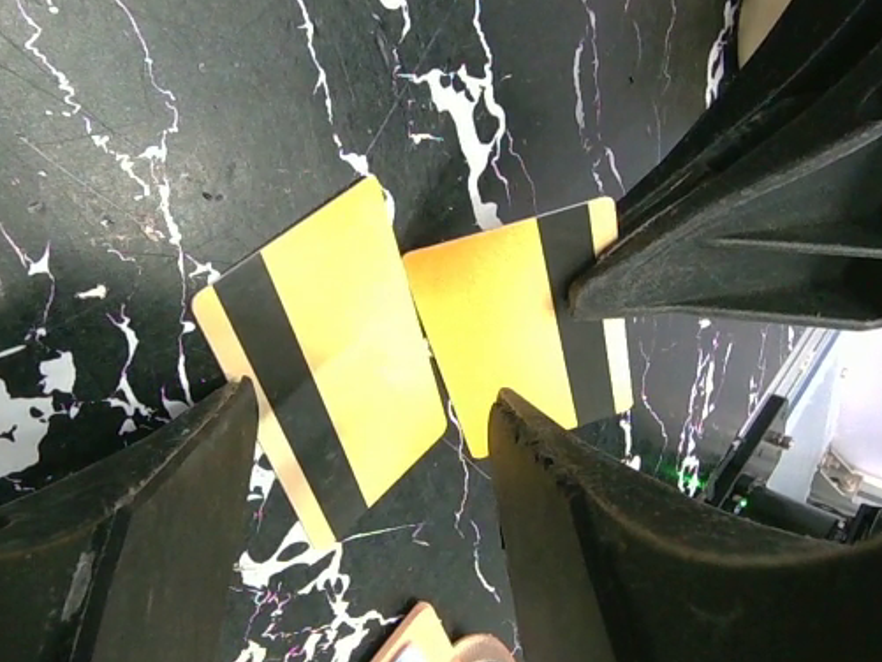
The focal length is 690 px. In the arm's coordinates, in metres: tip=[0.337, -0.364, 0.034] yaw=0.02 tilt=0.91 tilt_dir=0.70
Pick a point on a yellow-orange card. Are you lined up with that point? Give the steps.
Yellow-orange card: pixel (310, 317)
Going straight down, the gripper lands at: (307, 373)
Offset right in the picture: about 0.001 m
Offset up in the picture: about 0.014 m
Picture right, in the arm's axes = (cos(yaw), sin(yaw)) = (cos(0.02), sin(0.02)) = (1.000, 0.020)
Picture up, in the arm's axes = (-sin(yaw), cos(yaw)) = (-0.020, 1.000)
Move = offset right * picture right + offset up * picture up = 0.001 * (1.000, 0.020) + 0.014 * (-0.020, 1.000) = (0.001, 0.014) m
New position = tip + move = (0.337, -0.364) + (0.001, 0.014) = (0.338, -0.350) m
Distance to move = sqrt(0.001^2 + 0.014^2) = 0.014 m
Lined up (within 0.02 m)? 0.014 < 0.02, so yes
